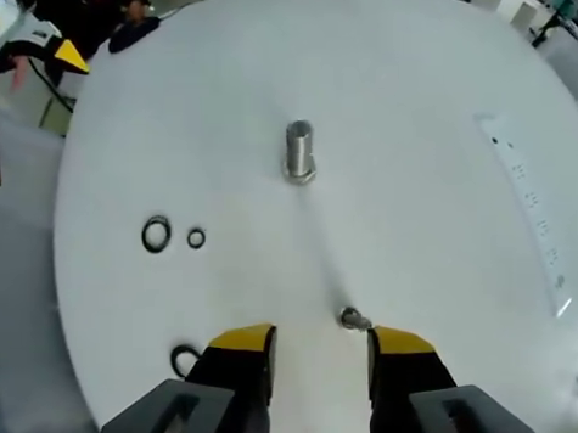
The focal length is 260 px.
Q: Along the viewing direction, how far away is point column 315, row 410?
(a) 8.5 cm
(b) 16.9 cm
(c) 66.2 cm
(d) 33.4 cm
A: b
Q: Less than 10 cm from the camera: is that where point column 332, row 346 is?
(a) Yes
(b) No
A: b
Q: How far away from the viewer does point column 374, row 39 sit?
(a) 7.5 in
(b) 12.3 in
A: b
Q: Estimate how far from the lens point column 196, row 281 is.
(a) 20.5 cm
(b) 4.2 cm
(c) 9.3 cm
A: a
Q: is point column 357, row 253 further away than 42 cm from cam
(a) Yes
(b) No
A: b
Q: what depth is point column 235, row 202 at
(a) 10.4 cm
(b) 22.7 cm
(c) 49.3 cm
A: b
